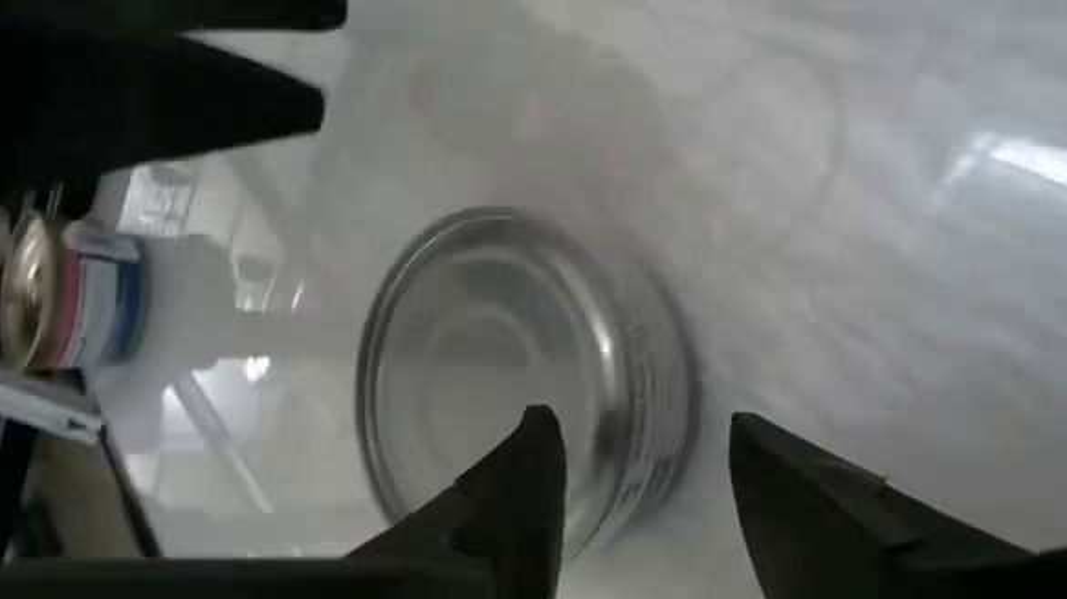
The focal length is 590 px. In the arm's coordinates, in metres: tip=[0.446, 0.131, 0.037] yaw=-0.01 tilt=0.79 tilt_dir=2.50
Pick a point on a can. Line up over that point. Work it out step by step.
Can: at (74, 275)
Spot straight below the gripper: (730, 421)
Offset right in the image ~ -0.339 m
Offset up in the image ~ 0.060 m
Image right, in the arm's axes = (cos(yaw), sin(yaw)) = (cos(-0.01), sin(-0.01)) = (1.000, -0.010)
Image up, in the arm's axes = (-sin(yaw), cos(yaw)) = (0.010, 1.000)
Move = offset right * image right + offset up * image up = -0.339 * (1.000, -0.010) + 0.060 * (0.010, 1.000) = (-0.338, 0.063) m
Goal = tip + move = (0.446, 0.131) + (-0.338, 0.063) = (0.108, 0.194) m
Distance to move = sqrt((-0.338)**2 + 0.063**2) = 0.344 m
Lined up before the move (within 0.02 m)? 0.344 >= 0.02, so no
